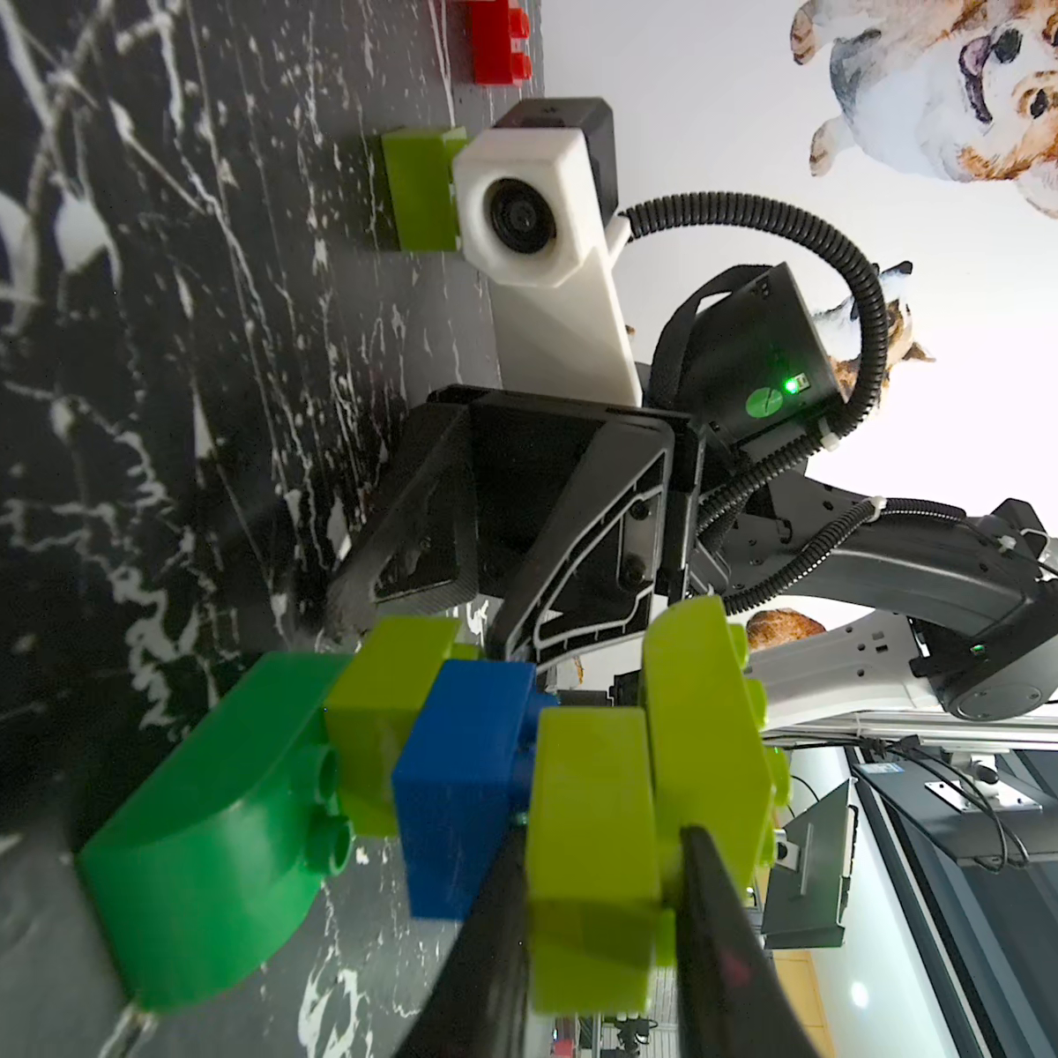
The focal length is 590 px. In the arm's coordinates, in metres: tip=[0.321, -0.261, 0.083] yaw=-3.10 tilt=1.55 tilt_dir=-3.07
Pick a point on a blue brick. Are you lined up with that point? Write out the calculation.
Blue brick: at (453, 780)
Going straight down, the gripper lands at: (271, 847)
Gap right in the picture ≈ 0.009 m
Gap up in the picture ≈ 0.005 m
Picture right, in the arm's axes = (cos(yaw), sin(yaw)) = (cos(-3.10), sin(-3.10)) = (-0.999, -0.042)
Picture up, in the arm's axes = (-sin(yaw), cos(yaw)) = (0.042, -0.999)
Move = gap right × picture right + gap up × picture up = 0.009 × (-0.999, -0.042) + 0.005 × (0.042, -0.999) = (-0.009, -0.005) m
Goal = tip + move = (0.321, -0.261) + (-0.009, -0.005) = (0.312, -0.266) m
Length of the move = √((-0.009)² + (-0.005)²) = 0.010 m
Lined up (within 0.02 m)? 0.010 < 0.02, so yes
